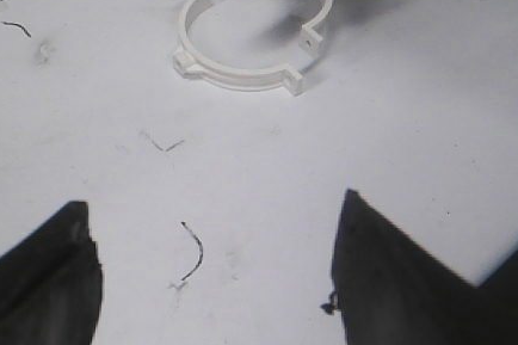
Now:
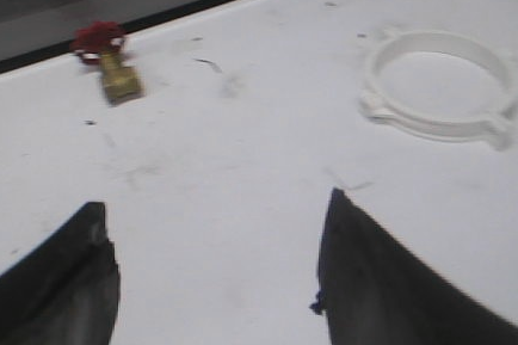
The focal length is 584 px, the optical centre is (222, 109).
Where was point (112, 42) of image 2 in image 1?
out of view
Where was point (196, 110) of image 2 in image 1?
[5, 81]
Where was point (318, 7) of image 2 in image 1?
out of view
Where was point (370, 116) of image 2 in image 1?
[183, 73]
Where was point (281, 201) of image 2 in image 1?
[97, 171]
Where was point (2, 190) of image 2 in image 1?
out of view
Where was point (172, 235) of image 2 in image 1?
out of view
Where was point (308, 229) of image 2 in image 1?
[124, 197]
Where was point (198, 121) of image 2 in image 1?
[8, 93]
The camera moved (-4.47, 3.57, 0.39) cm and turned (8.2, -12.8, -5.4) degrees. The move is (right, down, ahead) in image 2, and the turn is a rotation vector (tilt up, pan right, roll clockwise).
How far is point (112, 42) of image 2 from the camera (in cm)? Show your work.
Same point in image 1: out of view, so can't triangulate
Depth by eye ≈ 54.9 cm
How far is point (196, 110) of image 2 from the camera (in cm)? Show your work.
Same point in image 1: (5, 81)
Lens distortion: small
With the camera's turn undone = (5, 81) rotated by (-8.2, 12.8, 5.4) degrees = (144, 151)
Parallax in x = 144 - 196 = -52 px
Pixels from centre = 144 - 222 = -78 px
Depth = (focal length × move right - pixels from centre × move ahead) / parallax = (584 × (-4.47) - (-78) × 0.39) / (-52) = (-2610.48 - (-30.42)) / (-52) = -2580.06 / (-52) = 49.6 cm
